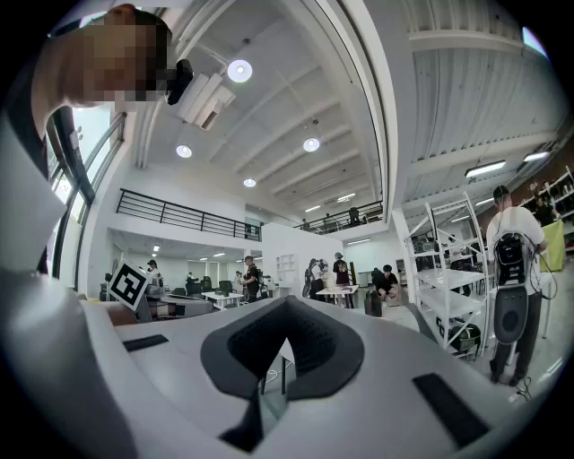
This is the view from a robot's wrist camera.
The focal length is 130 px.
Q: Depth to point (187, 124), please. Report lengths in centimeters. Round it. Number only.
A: 329
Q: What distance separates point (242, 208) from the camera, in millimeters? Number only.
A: 6482
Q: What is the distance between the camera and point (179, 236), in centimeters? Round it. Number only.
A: 387
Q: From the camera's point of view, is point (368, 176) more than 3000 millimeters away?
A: yes
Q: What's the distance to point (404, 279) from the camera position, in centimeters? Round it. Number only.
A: 435
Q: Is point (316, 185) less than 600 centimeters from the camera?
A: no
